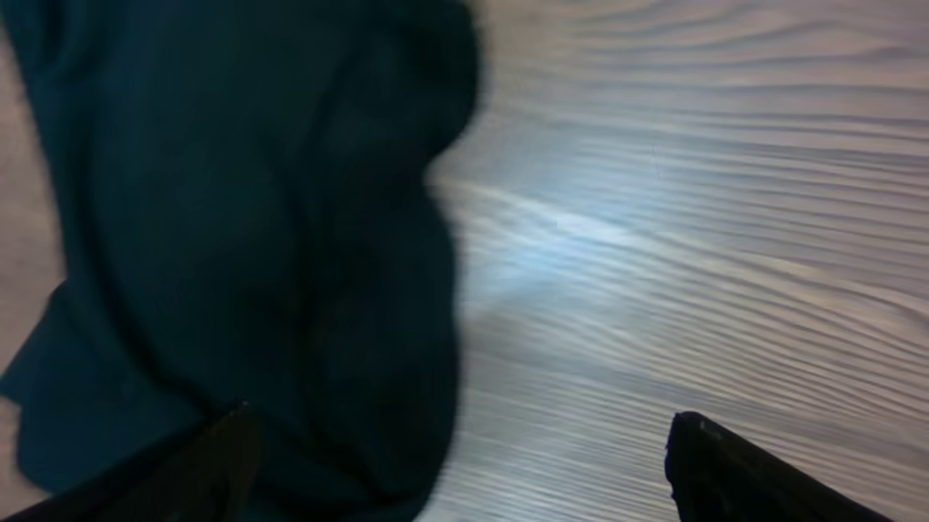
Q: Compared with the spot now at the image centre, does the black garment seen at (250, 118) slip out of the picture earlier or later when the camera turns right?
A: Earlier.
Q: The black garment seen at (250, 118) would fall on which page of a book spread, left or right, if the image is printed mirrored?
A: Right.
